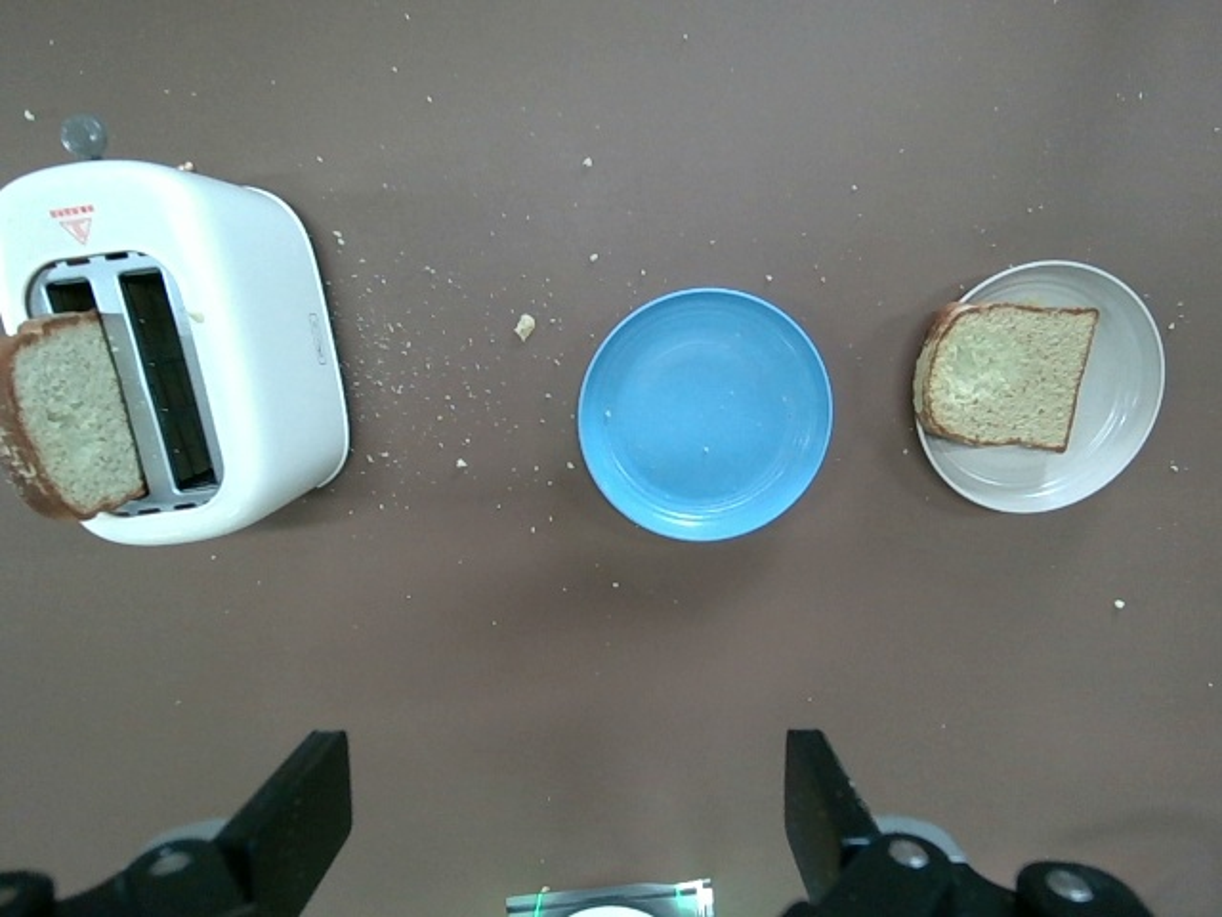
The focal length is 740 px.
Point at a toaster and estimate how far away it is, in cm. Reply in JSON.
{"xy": [197, 268], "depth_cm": 41.1}
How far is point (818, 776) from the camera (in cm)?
12.7
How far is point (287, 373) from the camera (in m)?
0.480
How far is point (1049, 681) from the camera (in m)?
0.653
